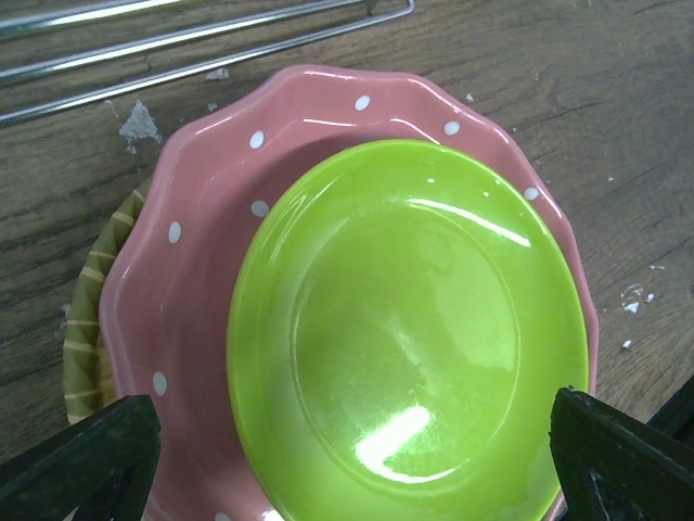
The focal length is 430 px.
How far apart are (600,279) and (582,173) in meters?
0.070

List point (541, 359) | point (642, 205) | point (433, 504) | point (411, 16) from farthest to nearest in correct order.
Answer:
point (642, 205), point (411, 16), point (541, 359), point (433, 504)

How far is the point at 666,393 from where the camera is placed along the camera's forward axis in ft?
0.886

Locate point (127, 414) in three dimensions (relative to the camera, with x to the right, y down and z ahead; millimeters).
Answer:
(-44, 29, 83)

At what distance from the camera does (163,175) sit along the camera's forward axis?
123mm

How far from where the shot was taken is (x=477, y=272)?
0.558 feet

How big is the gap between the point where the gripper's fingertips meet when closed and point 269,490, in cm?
4.1

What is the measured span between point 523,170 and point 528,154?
7.8cm

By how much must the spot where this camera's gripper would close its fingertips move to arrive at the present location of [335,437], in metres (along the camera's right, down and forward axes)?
(-0.006, 0.021, 0.040)

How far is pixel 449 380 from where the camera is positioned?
0.159m

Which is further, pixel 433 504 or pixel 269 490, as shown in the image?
pixel 433 504

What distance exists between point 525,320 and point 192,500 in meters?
0.137

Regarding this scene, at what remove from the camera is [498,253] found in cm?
17.3

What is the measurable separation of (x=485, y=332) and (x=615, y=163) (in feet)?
0.660

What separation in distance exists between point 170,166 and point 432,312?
10.2cm

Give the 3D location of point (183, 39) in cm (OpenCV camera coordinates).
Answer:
(-7.4, -9.9, 18.6)

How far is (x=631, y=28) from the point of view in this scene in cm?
32.5

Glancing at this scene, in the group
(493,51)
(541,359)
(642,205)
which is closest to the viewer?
(541,359)

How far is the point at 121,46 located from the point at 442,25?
17.4cm

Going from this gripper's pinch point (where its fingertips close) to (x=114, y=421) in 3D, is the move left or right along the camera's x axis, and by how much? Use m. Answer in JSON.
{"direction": "left", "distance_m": 0.045}

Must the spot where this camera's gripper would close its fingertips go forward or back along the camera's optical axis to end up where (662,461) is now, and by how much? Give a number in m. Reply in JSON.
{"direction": "back", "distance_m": 0.033}

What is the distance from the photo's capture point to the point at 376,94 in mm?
168

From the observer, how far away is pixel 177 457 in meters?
0.118

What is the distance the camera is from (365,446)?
14.0 centimetres

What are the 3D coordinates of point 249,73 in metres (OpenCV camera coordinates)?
(-0.047, -0.089, 0.196)

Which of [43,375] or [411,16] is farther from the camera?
[411,16]
